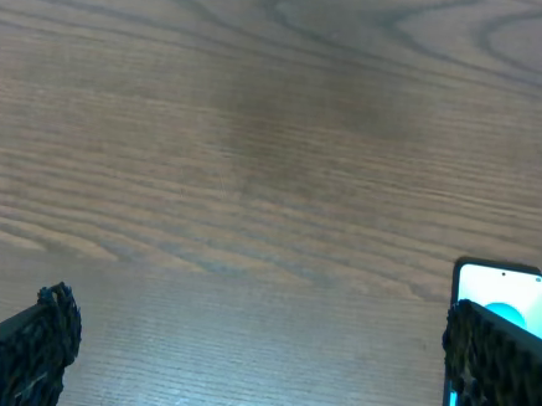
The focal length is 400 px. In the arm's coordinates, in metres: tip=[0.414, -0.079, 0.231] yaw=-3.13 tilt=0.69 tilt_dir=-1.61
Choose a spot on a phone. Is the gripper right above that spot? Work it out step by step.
Phone: pixel (502, 286)
Spot straight below the gripper: (246, 292)
Gap right in the image ≈ 0.206 m
Gap up in the image ≈ 0.007 m
Image right, in the arm's axes = (cos(yaw), sin(yaw)) = (cos(-3.13), sin(-3.13)) = (-1.000, -0.012)
Image up, in the arm's axes = (-sin(yaw), cos(yaw)) = (0.012, -1.000)
Move = gap right · image right + gap up · image up = 0.206 · (-1.000, -0.012) + 0.007 · (0.012, -1.000) = (-0.206, -0.009) m
Goal = tip + move = (0.414, -0.079) + (-0.206, -0.009) = (0.208, -0.088) m
Length of the move = √((-0.206)² + (-0.009)²) = 0.206 m
Lined up (within 0.02 m)? 0.206 ≥ 0.02, so no
